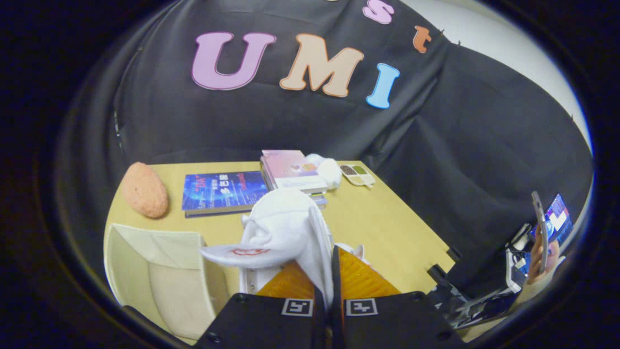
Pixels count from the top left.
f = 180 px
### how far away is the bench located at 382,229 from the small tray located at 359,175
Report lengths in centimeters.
35.6 centimetres

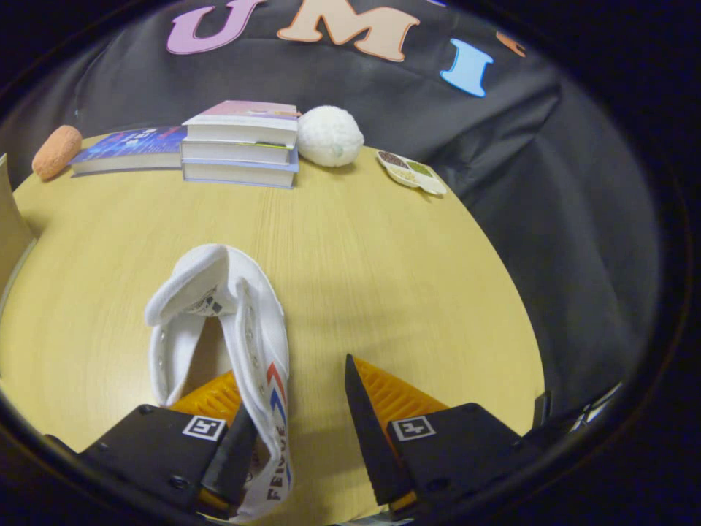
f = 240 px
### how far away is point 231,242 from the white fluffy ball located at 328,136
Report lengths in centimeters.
25.2 centimetres

